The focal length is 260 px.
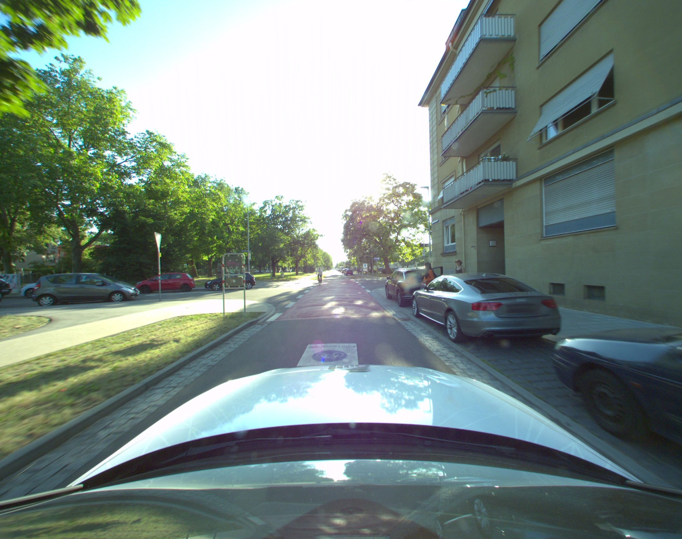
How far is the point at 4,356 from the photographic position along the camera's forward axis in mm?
4634

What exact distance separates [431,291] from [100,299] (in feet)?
53.3

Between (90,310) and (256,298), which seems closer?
(90,310)

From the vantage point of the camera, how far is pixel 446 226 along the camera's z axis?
17401 mm

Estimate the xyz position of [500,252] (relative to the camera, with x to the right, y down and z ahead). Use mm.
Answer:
(8052, -778, 13289)

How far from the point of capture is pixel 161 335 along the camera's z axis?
6.37m

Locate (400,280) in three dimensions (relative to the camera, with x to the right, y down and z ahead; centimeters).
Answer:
(222, 52, 1038)

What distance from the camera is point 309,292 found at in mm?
16839

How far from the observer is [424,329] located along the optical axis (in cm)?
647

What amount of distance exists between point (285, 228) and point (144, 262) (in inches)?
888

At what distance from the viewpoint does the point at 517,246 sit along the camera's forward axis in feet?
33.8

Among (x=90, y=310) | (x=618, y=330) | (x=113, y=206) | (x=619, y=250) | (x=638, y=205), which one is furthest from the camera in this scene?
(x=113, y=206)

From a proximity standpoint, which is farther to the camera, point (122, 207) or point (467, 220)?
point (122, 207)

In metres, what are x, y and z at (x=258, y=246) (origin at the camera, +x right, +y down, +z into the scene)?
(-10.80, -2.65, 31.59)

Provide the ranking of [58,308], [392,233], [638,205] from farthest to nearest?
[392,233], [58,308], [638,205]

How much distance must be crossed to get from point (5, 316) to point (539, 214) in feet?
61.8

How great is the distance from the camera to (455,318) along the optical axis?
203 inches

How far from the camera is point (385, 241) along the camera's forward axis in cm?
4303

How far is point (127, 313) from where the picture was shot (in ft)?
30.0

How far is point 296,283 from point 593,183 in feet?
82.4

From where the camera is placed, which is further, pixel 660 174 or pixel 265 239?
pixel 265 239

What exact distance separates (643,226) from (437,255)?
40.0ft

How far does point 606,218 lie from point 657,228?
1309mm
